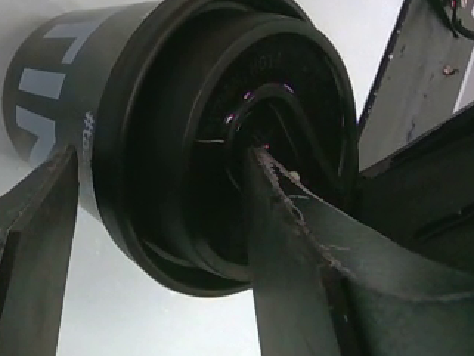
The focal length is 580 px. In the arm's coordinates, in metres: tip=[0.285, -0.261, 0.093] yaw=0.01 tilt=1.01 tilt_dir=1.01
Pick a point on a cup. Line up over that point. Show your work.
Cup: at (55, 83)
Where the gripper would land: (155, 163)
Error right in the image ~ -0.010 m
Error up in the image ~ 0.019 m
Image right, in the arm's axes = (cos(yaw), sin(yaw)) = (cos(0.01), sin(0.01)) = (1.000, 0.010)
Image up, in the arm's axes = (-sin(yaw), cos(yaw)) = (-0.010, 1.000)
Move = error right * image right + error up * image up = -0.010 * (1.000, 0.010) + 0.019 * (-0.010, 1.000) = (-0.010, 0.019) m
Target = tip + move = (0.285, -0.261) + (-0.010, 0.019) = (0.275, -0.242) m
Length of the move = sqrt((-0.010)**2 + 0.019**2) = 0.021 m
Lined up before the move (within 0.02 m)? 0.021 >= 0.02, so no
